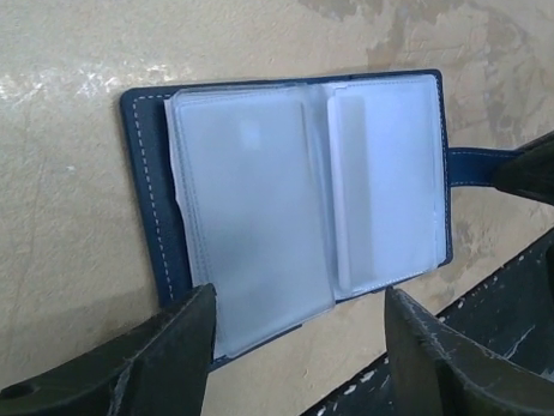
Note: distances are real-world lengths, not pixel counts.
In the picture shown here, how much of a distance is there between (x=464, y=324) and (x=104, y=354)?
0.259 metres

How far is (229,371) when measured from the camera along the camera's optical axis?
0.613 feet

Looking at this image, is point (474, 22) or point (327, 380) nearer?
point (327, 380)

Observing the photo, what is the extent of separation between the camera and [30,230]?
0.463ft

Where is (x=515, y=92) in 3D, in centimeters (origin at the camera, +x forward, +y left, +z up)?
(31.9, -17.0, 8.3)

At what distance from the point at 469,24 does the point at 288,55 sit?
0.486ft

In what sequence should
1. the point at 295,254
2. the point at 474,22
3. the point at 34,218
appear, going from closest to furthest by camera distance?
1. the point at 34,218
2. the point at 295,254
3. the point at 474,22

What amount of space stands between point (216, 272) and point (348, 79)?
0.335 ft

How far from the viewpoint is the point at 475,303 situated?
302 mm

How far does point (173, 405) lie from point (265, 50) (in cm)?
13.6

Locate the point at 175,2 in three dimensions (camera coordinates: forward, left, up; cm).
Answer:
(16.3, 3.4, 6.9)

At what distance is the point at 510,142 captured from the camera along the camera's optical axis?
0.321 metres

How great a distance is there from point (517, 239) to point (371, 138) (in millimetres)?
200

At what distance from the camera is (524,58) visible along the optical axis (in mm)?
325

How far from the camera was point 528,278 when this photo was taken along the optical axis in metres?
0.349

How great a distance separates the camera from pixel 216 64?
174 mm

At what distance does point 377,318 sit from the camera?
0.242 metres

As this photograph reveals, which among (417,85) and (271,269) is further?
(417,85)

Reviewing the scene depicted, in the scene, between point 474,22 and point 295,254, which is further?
point 474,22

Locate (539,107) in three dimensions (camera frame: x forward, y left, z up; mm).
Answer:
(346, -204, 79)

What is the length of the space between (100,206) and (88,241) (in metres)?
0.011

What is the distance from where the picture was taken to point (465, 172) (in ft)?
0.784

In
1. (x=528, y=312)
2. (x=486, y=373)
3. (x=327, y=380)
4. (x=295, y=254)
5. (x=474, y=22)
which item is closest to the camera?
(x=486, y=373)
